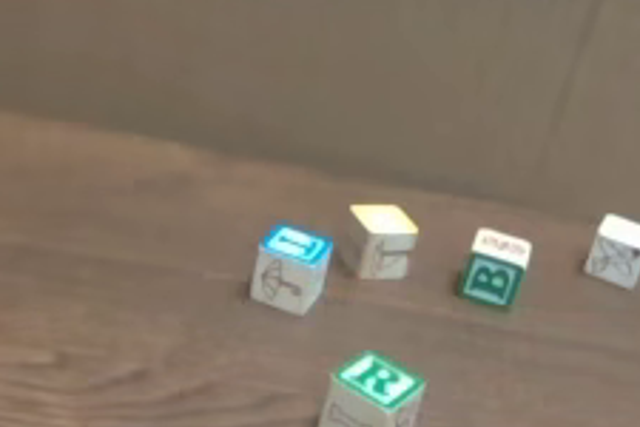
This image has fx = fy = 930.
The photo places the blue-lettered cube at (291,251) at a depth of 450 mm.
